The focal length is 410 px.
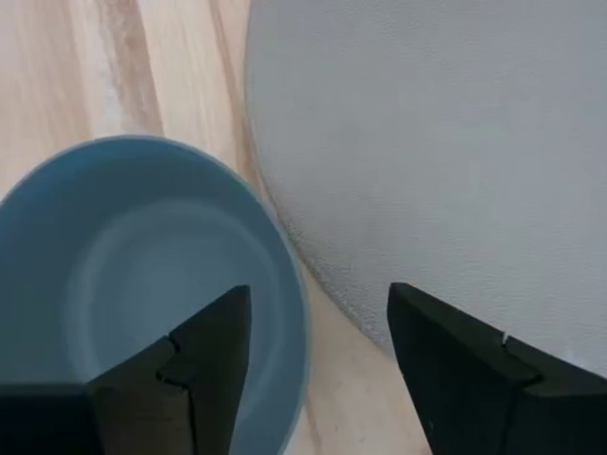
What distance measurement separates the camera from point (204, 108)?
0.224 metres

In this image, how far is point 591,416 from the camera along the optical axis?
1.84 inches

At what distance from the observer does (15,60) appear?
25.3cm

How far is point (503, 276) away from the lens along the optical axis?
0.189 meters

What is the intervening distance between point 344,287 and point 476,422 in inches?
5.21

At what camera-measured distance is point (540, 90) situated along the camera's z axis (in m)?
0.194

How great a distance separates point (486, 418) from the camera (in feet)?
0.216

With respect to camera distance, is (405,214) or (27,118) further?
(27,118)

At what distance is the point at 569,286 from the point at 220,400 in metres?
0.171

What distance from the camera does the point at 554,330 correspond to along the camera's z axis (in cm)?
18.3

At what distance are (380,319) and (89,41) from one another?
23.7cm

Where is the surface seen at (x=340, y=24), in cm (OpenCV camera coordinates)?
(1.9, -10.6, 21.4)

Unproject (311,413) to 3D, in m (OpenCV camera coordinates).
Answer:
(0.004, 0.091, 0.198)

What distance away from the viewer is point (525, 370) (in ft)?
0.206

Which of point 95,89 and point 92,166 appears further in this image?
point 95,89

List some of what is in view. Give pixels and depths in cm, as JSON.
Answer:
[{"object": "bowl", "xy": [151, 278], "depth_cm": 21.4}]

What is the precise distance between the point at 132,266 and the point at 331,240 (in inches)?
4.27

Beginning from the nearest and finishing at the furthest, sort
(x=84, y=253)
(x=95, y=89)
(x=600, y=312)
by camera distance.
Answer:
(x=600, y=312), (x=84, y=253), (x=95, y=89)
